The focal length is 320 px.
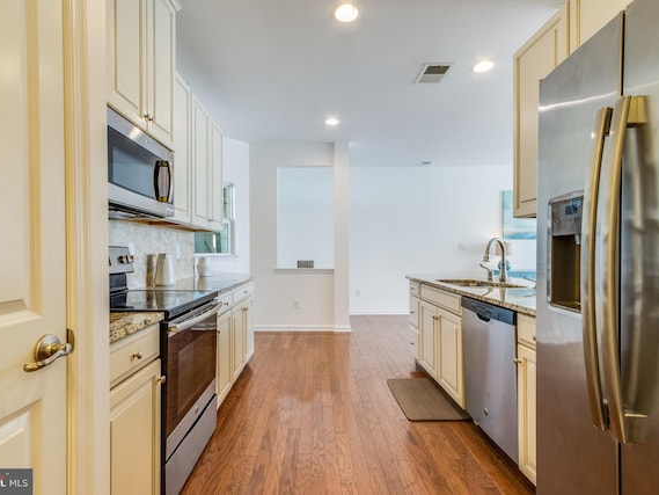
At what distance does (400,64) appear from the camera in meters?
2.59

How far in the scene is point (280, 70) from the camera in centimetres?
267

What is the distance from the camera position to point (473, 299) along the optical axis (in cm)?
205

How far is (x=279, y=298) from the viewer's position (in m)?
4.62

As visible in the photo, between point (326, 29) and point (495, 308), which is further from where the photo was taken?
point (326, 29)

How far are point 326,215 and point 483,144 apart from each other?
110 inches

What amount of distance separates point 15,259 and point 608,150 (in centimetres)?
131

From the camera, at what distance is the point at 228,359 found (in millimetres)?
2415

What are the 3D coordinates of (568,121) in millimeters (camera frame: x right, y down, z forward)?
(697, -369, 957)

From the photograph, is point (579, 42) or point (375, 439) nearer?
point (579, 42)

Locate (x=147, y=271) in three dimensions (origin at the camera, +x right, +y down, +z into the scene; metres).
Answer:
(-1.31, 0.17, 2.29)

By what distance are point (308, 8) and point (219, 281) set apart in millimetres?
2105

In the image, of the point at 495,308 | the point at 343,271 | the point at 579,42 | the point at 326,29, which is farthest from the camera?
the point at 343,271

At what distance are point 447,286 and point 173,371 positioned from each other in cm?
188

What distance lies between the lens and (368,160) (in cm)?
544

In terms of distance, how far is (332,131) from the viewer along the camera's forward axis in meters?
4.11

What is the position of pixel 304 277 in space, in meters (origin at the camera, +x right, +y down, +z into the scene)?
(-0.37, 0.43, 4.65)

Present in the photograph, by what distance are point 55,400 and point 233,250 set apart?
4.25 meters

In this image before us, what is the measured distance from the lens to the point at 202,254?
4.45 metres

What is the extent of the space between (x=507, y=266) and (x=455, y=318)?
3.52ft

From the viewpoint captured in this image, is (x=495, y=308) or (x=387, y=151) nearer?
(x=495, y=308)

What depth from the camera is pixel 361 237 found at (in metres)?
6.02

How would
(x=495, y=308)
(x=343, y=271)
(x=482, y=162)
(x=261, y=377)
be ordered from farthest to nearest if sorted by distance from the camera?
(x=482, y=162) > (x=343, y=271) > (x=261, y=377) > (x=495, y=308)
